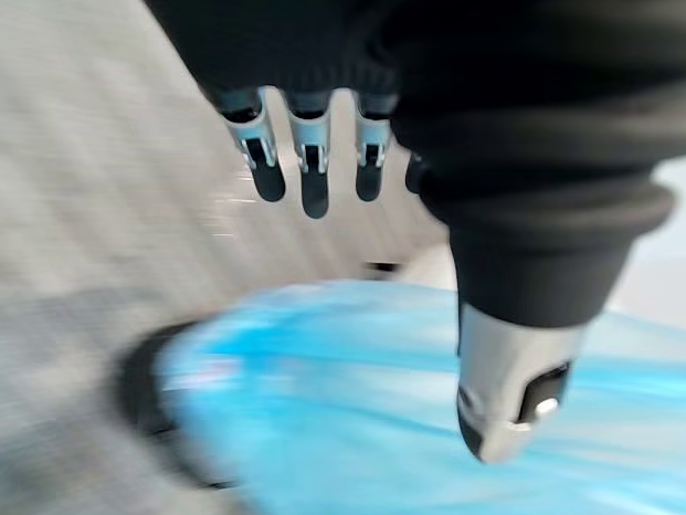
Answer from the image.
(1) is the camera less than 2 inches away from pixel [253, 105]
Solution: Nope.
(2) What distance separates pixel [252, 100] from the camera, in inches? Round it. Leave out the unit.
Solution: 4
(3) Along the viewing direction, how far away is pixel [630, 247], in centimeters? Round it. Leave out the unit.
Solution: 5
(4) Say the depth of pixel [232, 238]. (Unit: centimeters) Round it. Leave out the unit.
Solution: 75
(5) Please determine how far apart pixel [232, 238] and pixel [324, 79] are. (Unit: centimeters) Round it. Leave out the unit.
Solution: 72
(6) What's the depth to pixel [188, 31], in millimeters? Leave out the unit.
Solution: 63
